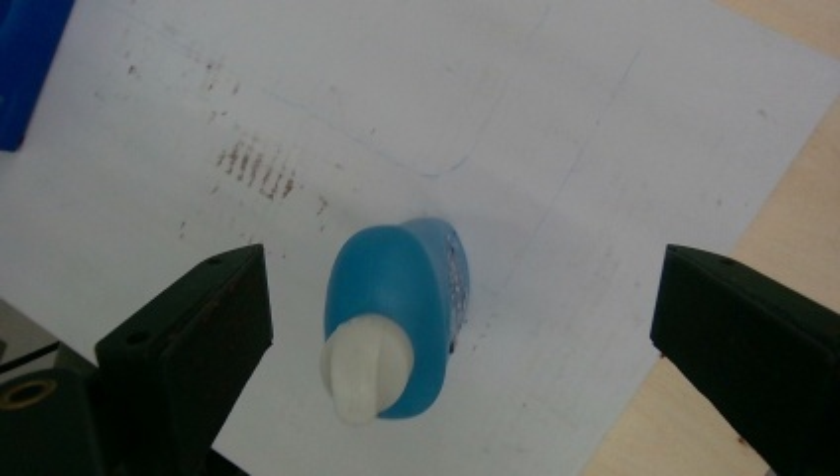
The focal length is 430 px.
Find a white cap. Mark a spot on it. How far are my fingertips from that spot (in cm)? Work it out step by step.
Where the fingertips would meet: pixel (453, 270), depth ≈ 11.2 cm
White cap: pixel (369, 352), depth ≈ 14.7 cm
Forward = object depth - fingertip depth = 14.7 - 11.2 = 3.5 cm
Right of the fingertips ≈ -2.6 cm
Down from the fingertips ≈ 3.1 cm
Total distance = sqrt(forward^2 + right^2 + down^2) = sqrt(3.5^2 + (-2.6)^2 + 3.1^2) = 5.3 cm
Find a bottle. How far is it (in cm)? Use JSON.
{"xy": [397, 292], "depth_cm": 17.0}
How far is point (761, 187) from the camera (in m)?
0.295
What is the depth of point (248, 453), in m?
0.376
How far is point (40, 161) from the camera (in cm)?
39.6
